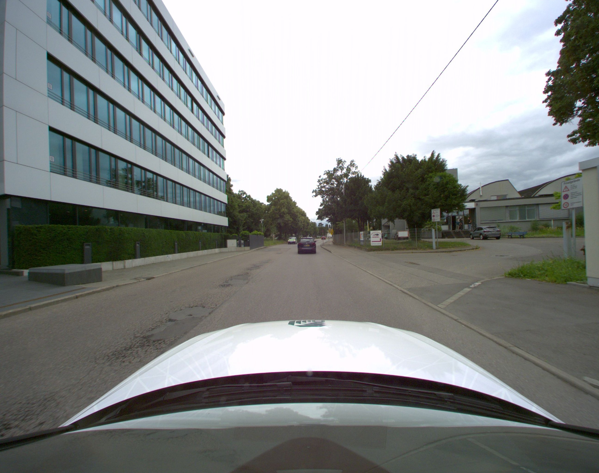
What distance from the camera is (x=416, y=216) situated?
18.9 metres

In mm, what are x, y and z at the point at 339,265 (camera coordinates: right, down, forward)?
(1913, 1629, 12041)

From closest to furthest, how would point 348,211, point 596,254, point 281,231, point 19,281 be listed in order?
point 596,254 → point 19,281 → point 348,211 → point 281,231

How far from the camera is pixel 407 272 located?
8707mm

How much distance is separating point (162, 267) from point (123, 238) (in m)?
2.53

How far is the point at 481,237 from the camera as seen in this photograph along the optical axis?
91.8 ft

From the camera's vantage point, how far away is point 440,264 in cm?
1043

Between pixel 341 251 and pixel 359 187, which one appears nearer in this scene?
pixel 341 251

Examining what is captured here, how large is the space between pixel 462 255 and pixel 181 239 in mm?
19986

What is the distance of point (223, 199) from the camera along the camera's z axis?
3368 centimetres

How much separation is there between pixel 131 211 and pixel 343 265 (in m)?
15.0

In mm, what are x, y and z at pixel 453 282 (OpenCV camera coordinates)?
(4342, 1363, 6515)

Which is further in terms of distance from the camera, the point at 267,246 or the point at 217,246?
the point at 267,246

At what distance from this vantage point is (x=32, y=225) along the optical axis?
1010cm

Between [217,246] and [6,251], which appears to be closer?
[6,251]

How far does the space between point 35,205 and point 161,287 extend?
8.70 meters

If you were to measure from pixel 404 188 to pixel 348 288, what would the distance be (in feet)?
49.8

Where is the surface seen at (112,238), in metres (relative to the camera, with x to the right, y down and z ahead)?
(-10.10, 0.19, 11.84)

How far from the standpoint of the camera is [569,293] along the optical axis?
15.4 ft

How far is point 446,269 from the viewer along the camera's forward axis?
8.97 meters

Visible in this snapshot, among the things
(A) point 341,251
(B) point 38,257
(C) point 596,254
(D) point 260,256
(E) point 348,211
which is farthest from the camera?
(E) point 348,211

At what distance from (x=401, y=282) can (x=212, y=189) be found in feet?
93.6

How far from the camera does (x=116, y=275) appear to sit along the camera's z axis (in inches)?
396
